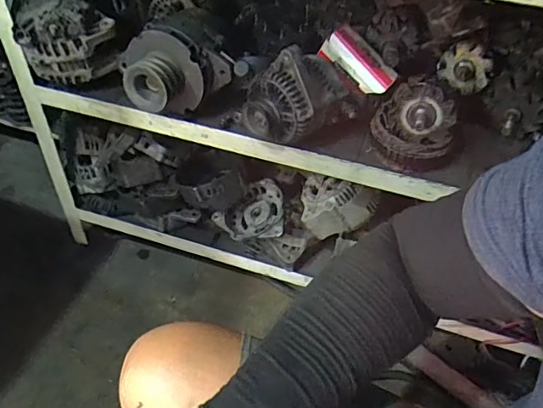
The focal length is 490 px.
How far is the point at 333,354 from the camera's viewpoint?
0.37 metres

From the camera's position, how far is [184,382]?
0.45 metres

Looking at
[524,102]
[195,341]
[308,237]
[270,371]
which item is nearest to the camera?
[270,371]

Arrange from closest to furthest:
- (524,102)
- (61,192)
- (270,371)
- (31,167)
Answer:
(270,371)
(524,102)
(61,192)
(31,167)

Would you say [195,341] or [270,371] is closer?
[270,371]

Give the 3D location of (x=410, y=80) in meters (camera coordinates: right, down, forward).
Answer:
(0.215, -0.192, 0.763)

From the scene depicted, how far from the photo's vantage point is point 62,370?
3.311ft

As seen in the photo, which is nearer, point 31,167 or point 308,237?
point 308,237

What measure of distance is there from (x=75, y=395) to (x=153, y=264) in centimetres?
33.8

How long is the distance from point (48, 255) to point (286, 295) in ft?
1.98

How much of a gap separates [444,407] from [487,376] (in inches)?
5.22

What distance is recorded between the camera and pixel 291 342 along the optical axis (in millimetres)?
371

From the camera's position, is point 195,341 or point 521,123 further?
point 521,123

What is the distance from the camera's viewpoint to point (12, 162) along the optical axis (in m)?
1.46

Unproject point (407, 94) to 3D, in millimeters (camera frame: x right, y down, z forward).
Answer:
(210, -168, 756)

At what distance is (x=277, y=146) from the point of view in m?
0.82

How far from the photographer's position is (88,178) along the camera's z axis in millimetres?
1099

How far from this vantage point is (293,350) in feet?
1.20

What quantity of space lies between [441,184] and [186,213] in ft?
1.78

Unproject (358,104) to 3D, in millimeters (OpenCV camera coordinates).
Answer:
(143, -164, 808)

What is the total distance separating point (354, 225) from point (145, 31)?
0.52m

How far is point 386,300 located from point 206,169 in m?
0.72

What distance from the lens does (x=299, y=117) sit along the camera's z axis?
74.9 cm
